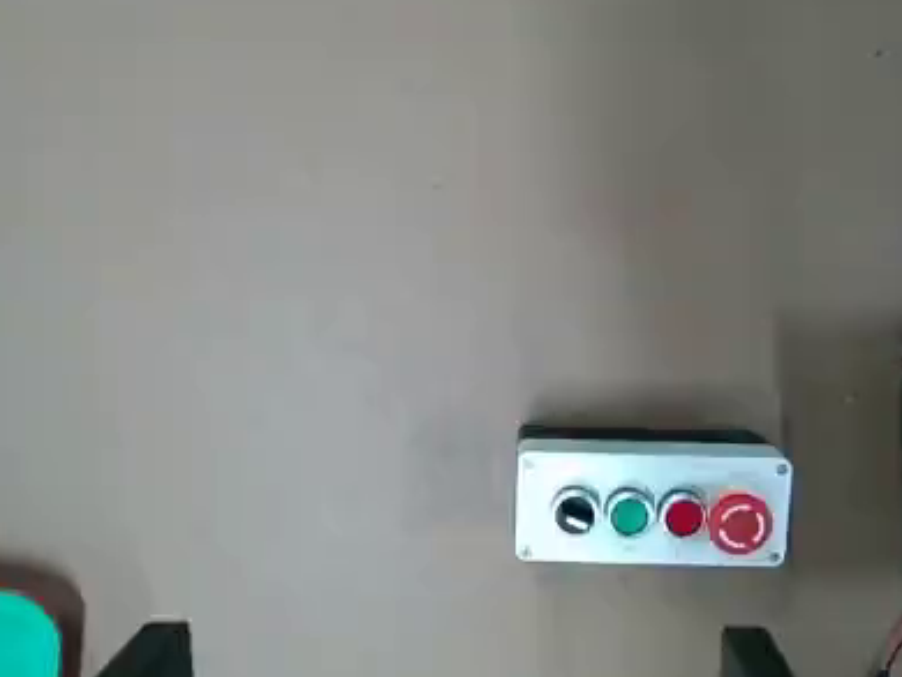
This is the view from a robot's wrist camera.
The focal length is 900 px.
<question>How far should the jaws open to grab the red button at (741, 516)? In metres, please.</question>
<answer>roughly 0.036 metres</answer>
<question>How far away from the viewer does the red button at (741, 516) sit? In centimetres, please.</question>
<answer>roughly 54.0 centimetres</answer>
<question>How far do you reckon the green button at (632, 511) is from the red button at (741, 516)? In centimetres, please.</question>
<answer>roughly 6.5 centimetres</answer>
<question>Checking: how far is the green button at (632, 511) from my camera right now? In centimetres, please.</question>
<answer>roughly 54.9 centimetres</answer>
